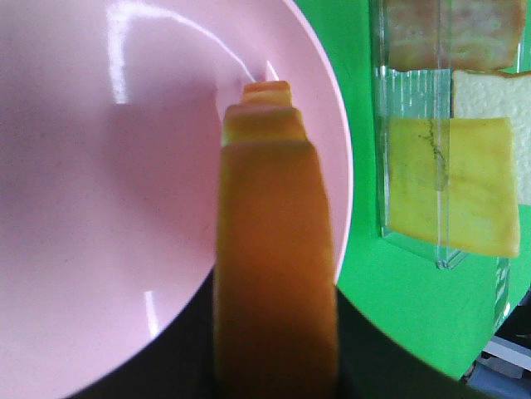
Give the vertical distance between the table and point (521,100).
5.5 cm.
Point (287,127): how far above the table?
9.8 cm.
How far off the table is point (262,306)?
11.3 cm.
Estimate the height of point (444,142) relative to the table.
5.0 cm.
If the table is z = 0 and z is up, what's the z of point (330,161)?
2.4 cm.
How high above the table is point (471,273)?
0.0 cm.
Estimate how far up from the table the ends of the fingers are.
7.1 cm.
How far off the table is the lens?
15.5 cm.
